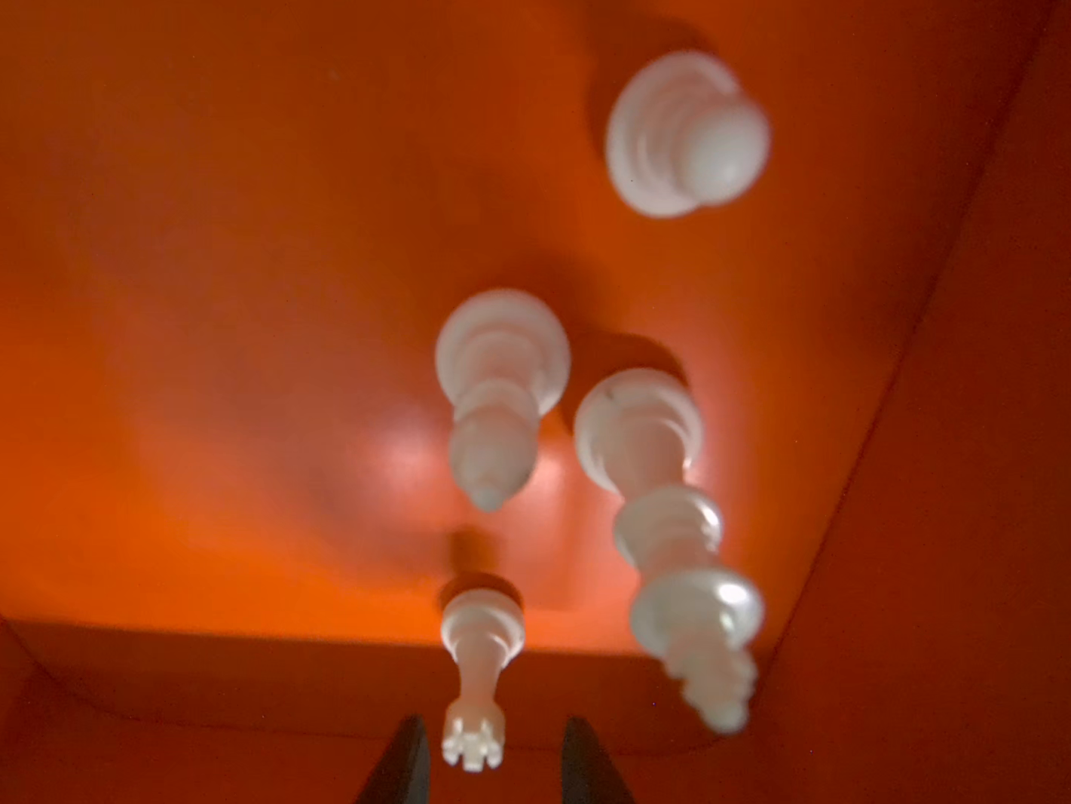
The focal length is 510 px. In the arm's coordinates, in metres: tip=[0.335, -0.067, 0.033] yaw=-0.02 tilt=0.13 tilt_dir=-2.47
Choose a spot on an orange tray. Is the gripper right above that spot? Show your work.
Orange tray: at (92, 297)
Going straight down, the gripper lands at: (497, 637)
Offset right in the picture ≈ -0.064 m
Offset up in the picture ≈ 0.069 m
Picture right, in the arm's axes = (cos(yaw), sin(yaw)) = (cos(-0.02), sin(-0.02)) = (1.000, -0.020)
Picture up, in the arm's axes = (-sin(yaw), cos(yaw)) = (0.020, 1.000)
Move = offset right · picture right + offset up · picture up = -0.064 · (1.000, -0.020) + 0.069 · (0.020, 1.000) = (-0.063, 0.070) m
Goal = tip + move = (0.335, -0.067) + (-0.063, 0.070) = (0.272, 0.003) m
Distance to move = √((-0.063)² + 0.070²) = 0.094 m
Lined up (within 0.02 m)? 0.094 ≥ 0.02, so no
